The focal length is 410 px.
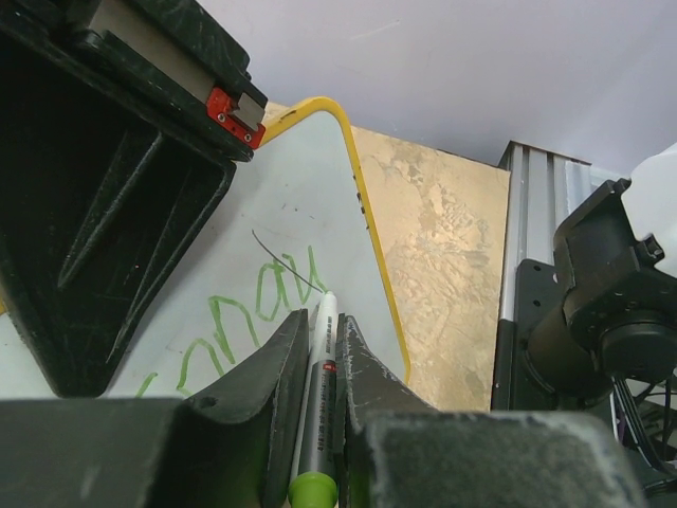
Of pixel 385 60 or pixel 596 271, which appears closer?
pixel 596 271

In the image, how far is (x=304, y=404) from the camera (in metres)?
0.104

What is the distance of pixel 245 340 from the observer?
167mm

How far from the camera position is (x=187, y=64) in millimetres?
95

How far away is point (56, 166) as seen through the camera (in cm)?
9.6

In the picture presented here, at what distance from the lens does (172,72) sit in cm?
9.3

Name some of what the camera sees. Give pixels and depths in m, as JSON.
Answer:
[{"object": "marker", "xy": [317, 381], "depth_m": 0.111}]

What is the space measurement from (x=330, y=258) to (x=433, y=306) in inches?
6.65

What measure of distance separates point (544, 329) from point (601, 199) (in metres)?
0.107

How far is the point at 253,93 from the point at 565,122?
472mm

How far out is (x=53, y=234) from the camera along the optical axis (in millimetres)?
99

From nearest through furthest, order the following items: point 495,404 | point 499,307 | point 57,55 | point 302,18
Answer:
point 57,55 < point 495,404 < point 499,307 < point 302,18

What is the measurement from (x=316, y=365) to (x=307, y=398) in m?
0.014

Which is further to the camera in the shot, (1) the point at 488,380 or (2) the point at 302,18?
(2) the point at 302,18

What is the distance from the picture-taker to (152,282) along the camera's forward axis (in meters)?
0.122

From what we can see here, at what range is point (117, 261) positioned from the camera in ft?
0.373

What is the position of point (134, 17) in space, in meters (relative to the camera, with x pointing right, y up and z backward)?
(-0.043, 0.049, -0.084)

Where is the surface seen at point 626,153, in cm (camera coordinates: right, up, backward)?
(33.0, 12.1, -47.8)
